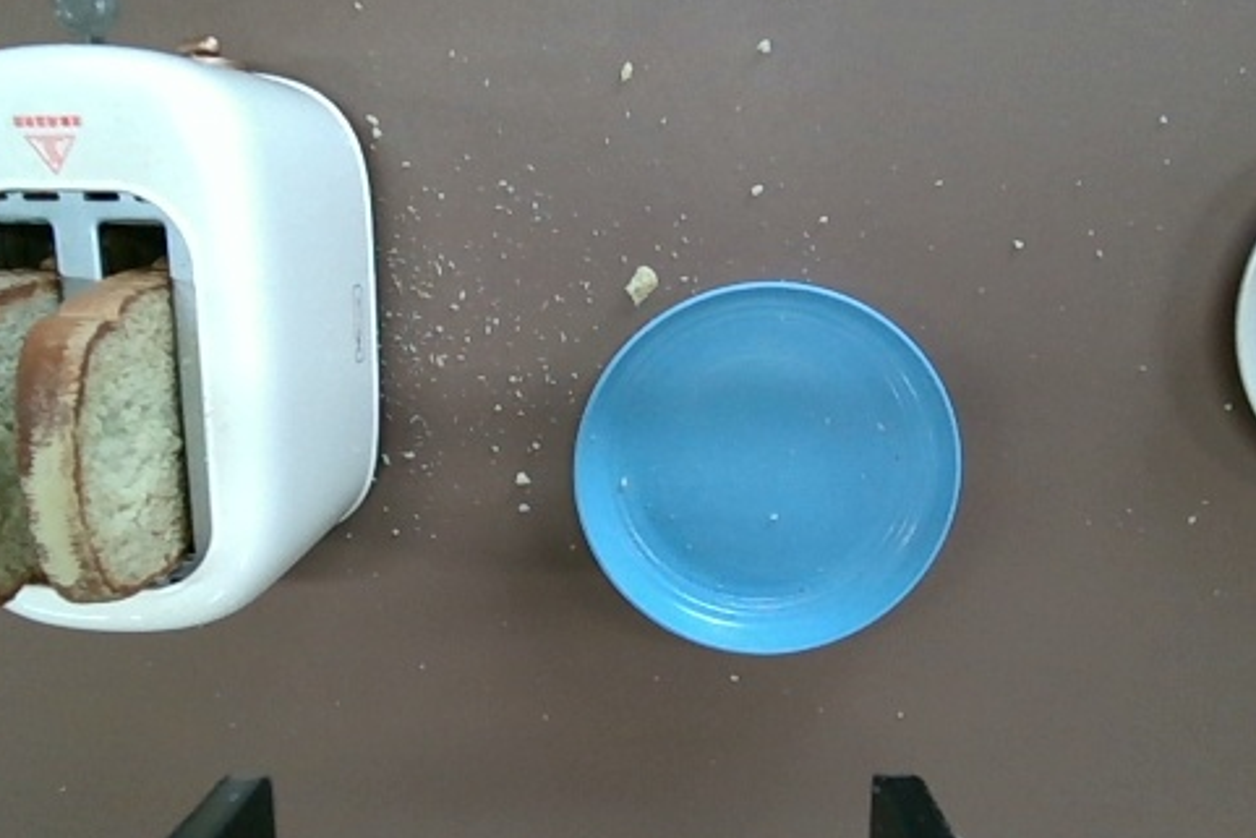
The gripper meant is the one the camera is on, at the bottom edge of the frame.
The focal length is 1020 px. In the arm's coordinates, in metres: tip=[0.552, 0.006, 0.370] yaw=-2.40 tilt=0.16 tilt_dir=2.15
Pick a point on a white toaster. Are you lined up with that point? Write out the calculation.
White toaster: at (280, 304)
Going straight down, the gripper lands at: (638, 367)
Offset right in the picture ≈ -0.134 m
Offset up in the picture ≈ 0.051 m
Picture right, in the arm's axes = (cos(yaw), sin(yaw)) = (cos(-2.40), sin(-2.40)) = (-0.737, -0.675)
Picture up, in the arm's axes = (-sin(yaw), cos(yaw)) = (0.675, -0.737)
Move = offset right * picture right + offset up * picture up = -0.134 * (-0.737, -0.675) + 0.051 * (0.675, -0.737) = (0.133, 0.053) m
Target = tip + move = (0.552, 0.006) + (0.133, 0.053) = (0.685, 0.059) m
Length of the move = sqrt(0.133^2 + 0.053^2) = 0.143 m
Lined up (within 0.02 m)? 0.143 >= 0.02, so no
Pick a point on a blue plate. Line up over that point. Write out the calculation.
Blue plate: at (771, 463)
Going straight down, the gripper lands at: (638, 367)
Offset right in the picture ≈ 0.069 m
Offset up in the picture ≈ -0.055 m
Picture right, in the arm's axes = (cos(yaw), sin(yaw)) = (cos(-2.40), sin(-2.40)) = (-0.737, -0.675)
Picture up, in the arm's axes = (-sin(yaw), cos(yaw)) = (0.675, -0.737)
Move = offset right * picture right + offset up * picture up = 0.069 * (-0.737, -0.675) + (-0.055) * (0.675, -0.737) = (-0.088, -0.006) m
Target = tip + move = (0.552, 0.006) + (-0.088, -0.006) = (0.464, 0.000) m
Length of the move = sqrt((-0.088)^2 + (-0.006)^2) = 0.088 m
Lined up already (within 0.02 m)? 0.088 >= 0.02, so no
